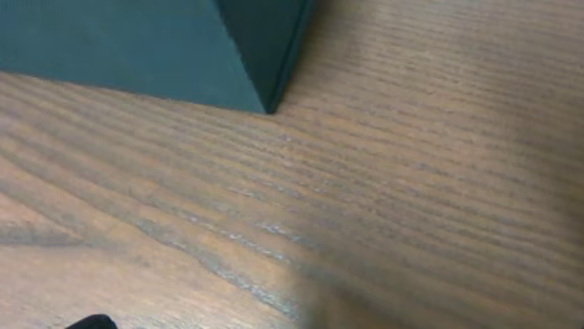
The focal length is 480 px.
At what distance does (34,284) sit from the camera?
18.6cm

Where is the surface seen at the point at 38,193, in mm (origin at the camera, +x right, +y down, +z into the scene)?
(-102, 12, 203)

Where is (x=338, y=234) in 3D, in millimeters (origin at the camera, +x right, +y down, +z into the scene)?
(17, 26, 171)

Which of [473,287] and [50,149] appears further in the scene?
[50,149]

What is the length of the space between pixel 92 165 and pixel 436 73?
146 millimetres

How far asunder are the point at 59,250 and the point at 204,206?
2.28 inches

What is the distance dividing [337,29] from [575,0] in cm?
10.4

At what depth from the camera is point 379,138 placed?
184 mm

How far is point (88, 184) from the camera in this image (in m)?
0.20

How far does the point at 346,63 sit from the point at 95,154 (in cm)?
11.1

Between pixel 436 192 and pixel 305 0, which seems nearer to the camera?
pixel 436 192

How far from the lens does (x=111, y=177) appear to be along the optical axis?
0.20m

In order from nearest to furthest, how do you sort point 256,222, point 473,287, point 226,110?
point 473,287, point 256,222, point 226,110

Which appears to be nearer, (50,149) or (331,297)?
(331,297)

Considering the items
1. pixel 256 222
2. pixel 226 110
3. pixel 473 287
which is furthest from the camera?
pixel 226 110

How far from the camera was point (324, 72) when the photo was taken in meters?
0.20

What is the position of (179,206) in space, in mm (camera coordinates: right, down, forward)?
(-43, 16, 188)

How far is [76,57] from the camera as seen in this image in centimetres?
19.8

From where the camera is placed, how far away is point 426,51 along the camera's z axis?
0.646ft

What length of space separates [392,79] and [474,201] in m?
0.06

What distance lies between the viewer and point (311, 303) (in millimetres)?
163

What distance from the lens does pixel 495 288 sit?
0.15 metres
